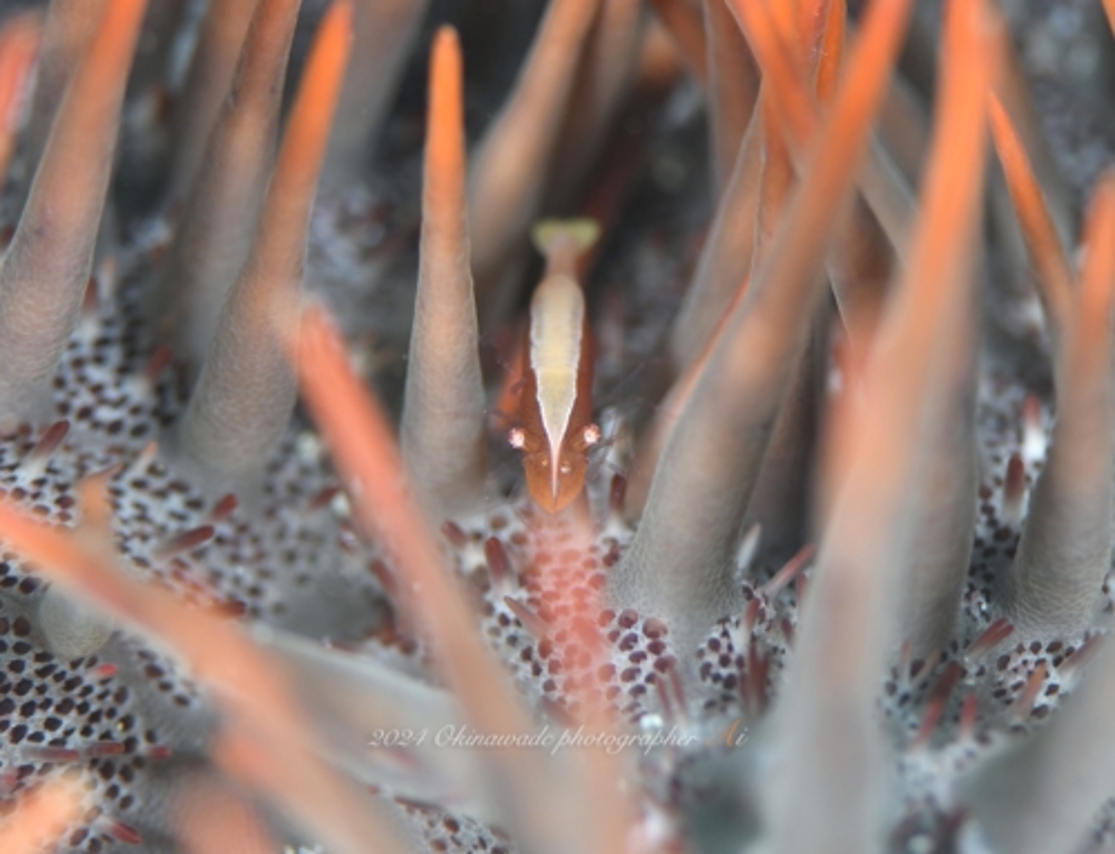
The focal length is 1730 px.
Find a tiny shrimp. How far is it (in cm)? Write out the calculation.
Position in the image: (558, 373)
Endpoints: (551, 511), (563, 221)
Span in pixels = sqrt((563 - 551)^2 + (511 - 221)^2) = 290 px
Physical span: about 1.5 cm
Distance = focal length * physical span / span in pixels = 1730 * 1.5 / 290 = 8.9 cm
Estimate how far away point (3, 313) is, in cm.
7.3
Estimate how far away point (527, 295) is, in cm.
9.0
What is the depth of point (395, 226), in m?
0.086
